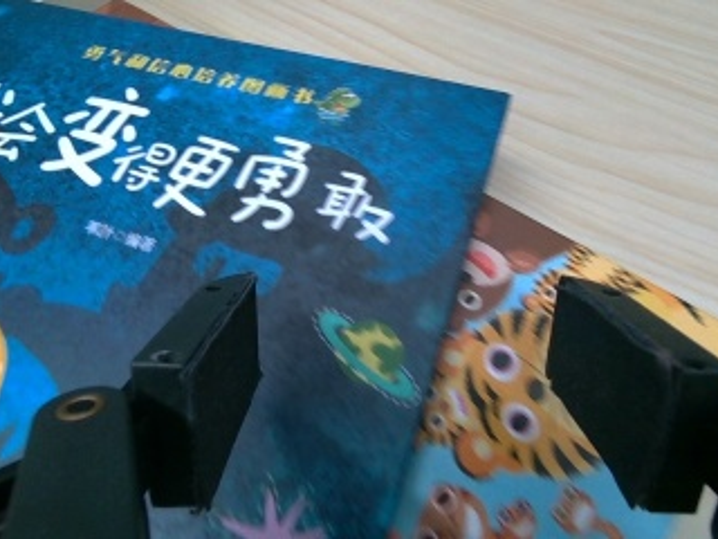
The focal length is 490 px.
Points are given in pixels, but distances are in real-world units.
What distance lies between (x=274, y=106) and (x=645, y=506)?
5.81 inches

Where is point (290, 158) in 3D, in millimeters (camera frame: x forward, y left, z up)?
(152, 21, 35)

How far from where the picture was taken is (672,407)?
0.217ft

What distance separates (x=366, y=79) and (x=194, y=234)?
0.266 feet

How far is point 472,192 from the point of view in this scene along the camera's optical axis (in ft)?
0.470

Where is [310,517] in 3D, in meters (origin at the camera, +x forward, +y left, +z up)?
(0.102, 0.010, -0.052)

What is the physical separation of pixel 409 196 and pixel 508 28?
14.5 centimetres

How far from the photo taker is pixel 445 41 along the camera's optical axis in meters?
0.234

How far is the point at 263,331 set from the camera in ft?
0.405

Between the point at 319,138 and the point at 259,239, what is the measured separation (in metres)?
0.041

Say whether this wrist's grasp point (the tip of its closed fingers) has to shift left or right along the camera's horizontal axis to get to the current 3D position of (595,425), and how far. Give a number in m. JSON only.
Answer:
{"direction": "right", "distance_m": 0.032}

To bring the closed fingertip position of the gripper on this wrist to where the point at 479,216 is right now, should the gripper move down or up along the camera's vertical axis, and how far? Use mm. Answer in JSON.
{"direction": "up", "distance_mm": 22}

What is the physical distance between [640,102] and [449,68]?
3.27 inches

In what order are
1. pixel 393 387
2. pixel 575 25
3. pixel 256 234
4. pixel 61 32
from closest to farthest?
pixel 393 387, pixel 256 234, pixel 61 32, pixel 575 25

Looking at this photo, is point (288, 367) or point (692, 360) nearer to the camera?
point (692, 360)

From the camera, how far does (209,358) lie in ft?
0.231

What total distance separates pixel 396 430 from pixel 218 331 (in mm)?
54

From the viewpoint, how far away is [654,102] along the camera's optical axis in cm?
20.7

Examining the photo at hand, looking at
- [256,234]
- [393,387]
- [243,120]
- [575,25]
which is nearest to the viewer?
[393,387]

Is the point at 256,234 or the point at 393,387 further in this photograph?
the point at 256,234

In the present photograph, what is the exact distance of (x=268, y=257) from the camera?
0.135 meters

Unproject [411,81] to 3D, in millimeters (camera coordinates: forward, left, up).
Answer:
(168, -18, 65)

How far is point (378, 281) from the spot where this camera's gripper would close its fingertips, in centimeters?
1.8

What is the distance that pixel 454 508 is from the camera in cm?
10.9

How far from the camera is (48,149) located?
15.8cm

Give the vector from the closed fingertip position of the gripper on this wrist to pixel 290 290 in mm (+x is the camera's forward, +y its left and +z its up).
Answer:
(17, 26, 1)
